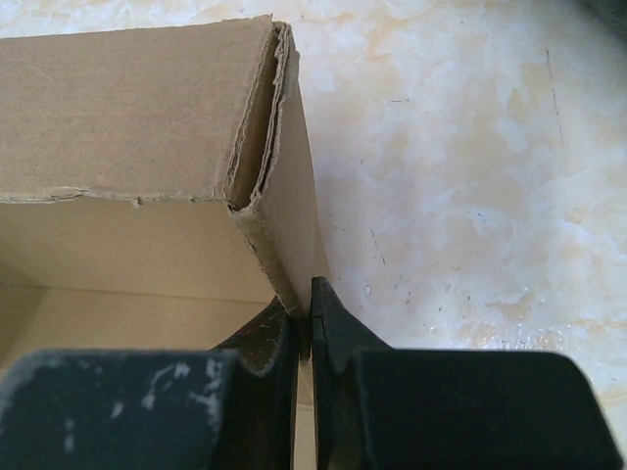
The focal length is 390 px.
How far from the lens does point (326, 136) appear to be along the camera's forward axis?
0.862 feet

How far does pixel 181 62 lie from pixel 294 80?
0.086 feet

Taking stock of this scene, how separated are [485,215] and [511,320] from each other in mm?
64

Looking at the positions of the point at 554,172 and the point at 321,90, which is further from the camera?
the point at 321,90

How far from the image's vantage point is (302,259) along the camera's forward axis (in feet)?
0.349

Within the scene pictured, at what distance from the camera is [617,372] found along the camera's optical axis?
0.686ft

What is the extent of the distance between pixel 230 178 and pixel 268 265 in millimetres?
22

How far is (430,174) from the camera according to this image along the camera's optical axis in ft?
0.806

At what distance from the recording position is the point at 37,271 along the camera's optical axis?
220mm

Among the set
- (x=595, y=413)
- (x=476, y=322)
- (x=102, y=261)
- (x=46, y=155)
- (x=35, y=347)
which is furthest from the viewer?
(x=35, y=347)

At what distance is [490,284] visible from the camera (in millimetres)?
228

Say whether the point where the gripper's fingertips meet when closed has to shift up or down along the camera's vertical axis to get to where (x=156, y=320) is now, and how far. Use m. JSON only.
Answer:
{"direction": "down", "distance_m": 0.031}

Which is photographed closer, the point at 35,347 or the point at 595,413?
the point at 595,413

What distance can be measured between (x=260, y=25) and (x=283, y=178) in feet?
0.134

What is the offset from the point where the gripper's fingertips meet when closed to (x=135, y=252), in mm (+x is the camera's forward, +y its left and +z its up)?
(34, 81, 13)

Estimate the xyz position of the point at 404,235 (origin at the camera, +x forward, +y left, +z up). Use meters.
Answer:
(0.243, -0.057, 0.002)

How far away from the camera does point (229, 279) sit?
20.5 cm

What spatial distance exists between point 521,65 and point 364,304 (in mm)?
185

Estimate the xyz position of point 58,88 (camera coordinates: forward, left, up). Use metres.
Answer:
(0.088, 0.059, 0.035)

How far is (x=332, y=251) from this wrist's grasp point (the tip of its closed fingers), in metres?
0.102

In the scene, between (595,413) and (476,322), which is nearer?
(595,413)

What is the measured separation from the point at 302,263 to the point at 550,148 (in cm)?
20.7

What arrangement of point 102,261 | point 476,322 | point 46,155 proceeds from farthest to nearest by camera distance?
1. point 476,322
2. point 102,261
3. point 46,155

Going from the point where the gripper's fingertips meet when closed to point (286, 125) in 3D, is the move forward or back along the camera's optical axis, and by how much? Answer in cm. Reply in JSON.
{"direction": "back", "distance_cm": 6.4}

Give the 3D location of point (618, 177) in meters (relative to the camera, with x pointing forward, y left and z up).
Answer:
(0.225, -0.181, 0.036)

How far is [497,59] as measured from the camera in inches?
9.83

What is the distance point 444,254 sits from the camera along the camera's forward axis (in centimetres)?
23.6
